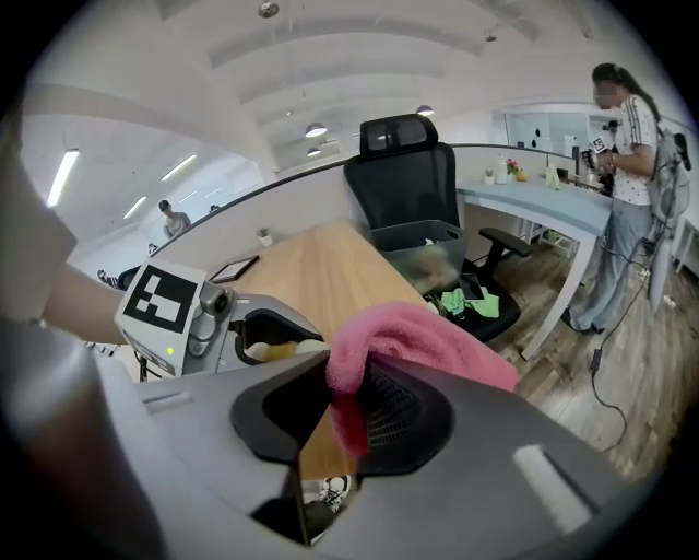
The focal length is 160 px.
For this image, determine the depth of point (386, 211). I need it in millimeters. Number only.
721
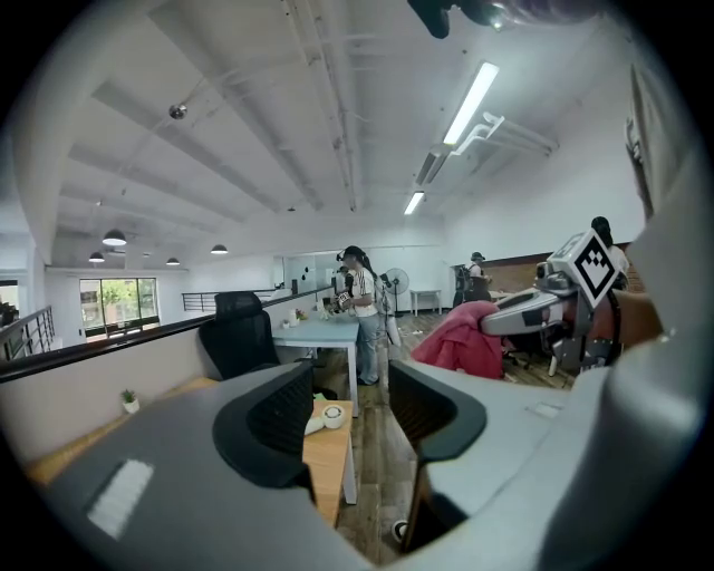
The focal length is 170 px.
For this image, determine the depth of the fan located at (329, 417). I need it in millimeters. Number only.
424
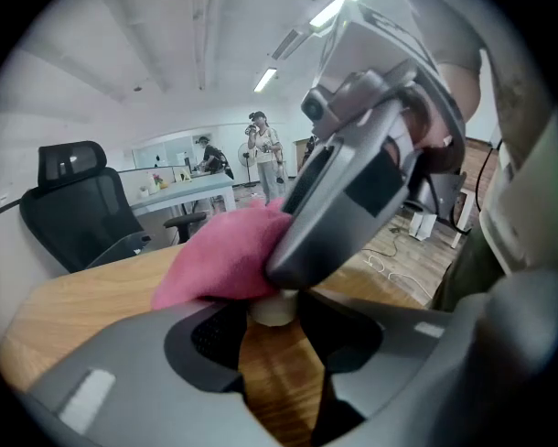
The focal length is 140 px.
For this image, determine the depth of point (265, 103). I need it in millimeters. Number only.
3985
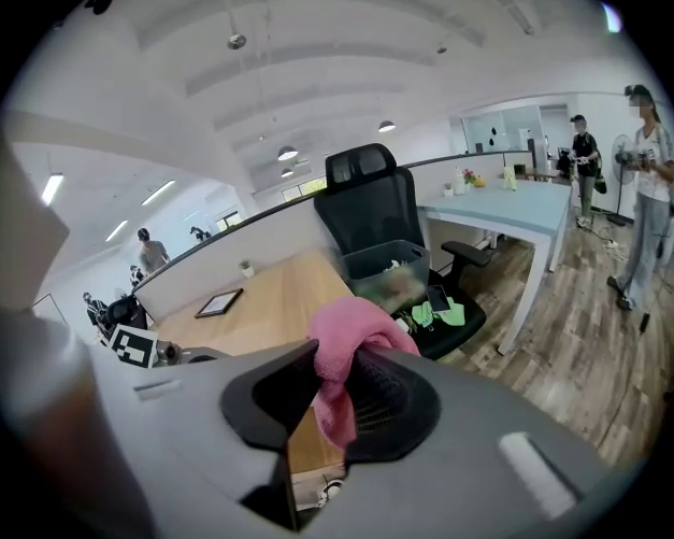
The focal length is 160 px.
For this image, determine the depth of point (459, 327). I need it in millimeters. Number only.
521
